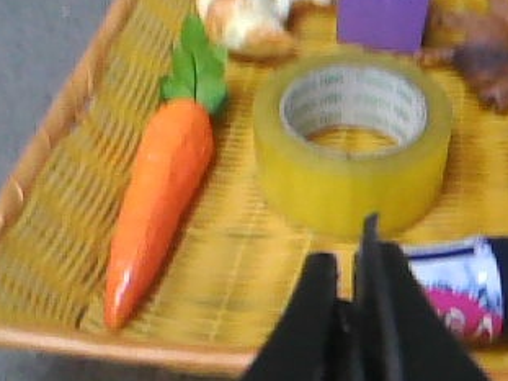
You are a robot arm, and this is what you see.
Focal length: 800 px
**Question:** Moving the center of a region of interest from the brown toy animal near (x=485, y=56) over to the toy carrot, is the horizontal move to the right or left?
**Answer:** Left

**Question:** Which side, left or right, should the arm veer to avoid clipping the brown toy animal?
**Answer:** Left

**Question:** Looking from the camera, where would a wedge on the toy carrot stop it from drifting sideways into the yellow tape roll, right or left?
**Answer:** Right

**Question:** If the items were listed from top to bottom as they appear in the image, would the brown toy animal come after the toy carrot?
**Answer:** No

